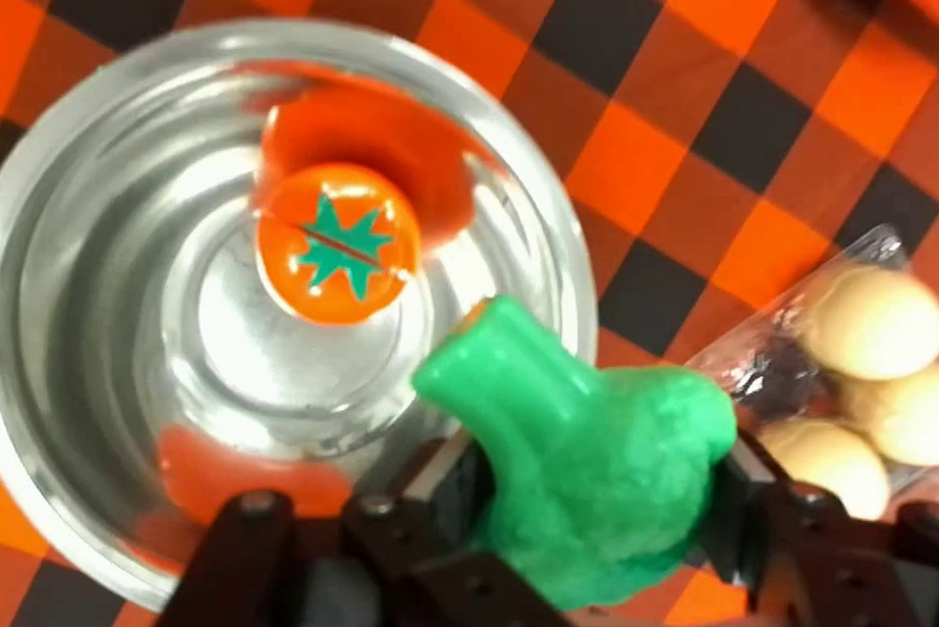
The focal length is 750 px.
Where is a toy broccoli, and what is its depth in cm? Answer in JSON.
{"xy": [611, 464], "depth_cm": 13.5}
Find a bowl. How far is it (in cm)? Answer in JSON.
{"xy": [83, 336], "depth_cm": 25.2}
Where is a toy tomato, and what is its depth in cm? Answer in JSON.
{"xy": [336, 250], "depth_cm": 24.3}
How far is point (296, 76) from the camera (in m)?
0.220
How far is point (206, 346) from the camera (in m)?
0.290
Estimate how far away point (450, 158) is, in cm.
23.9
